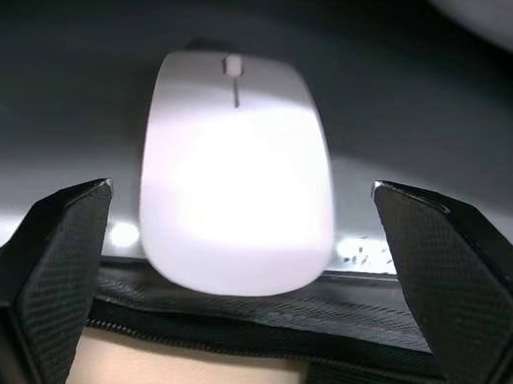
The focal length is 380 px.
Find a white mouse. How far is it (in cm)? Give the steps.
Location: (234, 172)
Edge pixels: (141, 168), (330, 179)
Apparent size = sqrt((330 - 141)^2 + (179 - 168)^2) = 189 px
Actual size: about 5.7 cm
Depth = focal length * actual size / apparent size = 380 * 5.7 / 189 = 11.5 cm
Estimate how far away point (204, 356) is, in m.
0.11
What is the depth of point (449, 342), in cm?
7.2
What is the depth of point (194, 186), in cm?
11.0
